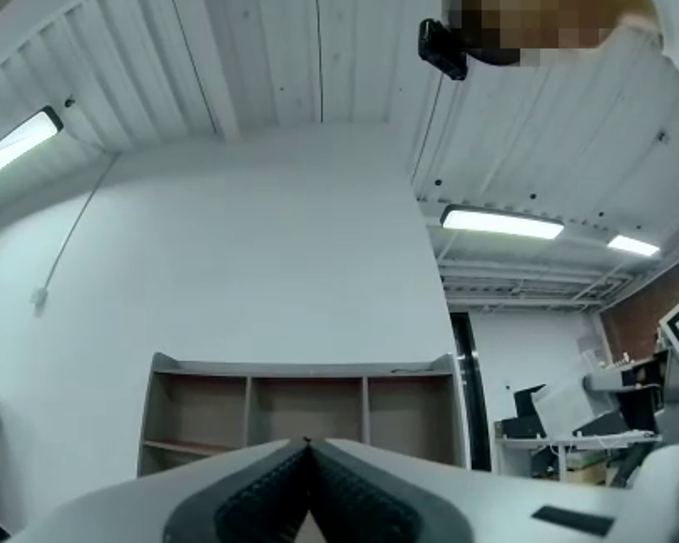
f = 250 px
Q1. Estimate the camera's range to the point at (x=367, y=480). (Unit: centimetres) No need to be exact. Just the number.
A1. 6

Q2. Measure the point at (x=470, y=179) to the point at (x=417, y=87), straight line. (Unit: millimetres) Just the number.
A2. 943

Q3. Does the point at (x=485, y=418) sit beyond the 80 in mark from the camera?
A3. yes

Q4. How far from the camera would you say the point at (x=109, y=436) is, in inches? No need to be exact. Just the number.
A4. 21

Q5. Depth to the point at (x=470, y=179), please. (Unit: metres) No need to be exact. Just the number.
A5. 2.08

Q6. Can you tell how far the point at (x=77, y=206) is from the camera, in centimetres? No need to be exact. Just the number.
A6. 118

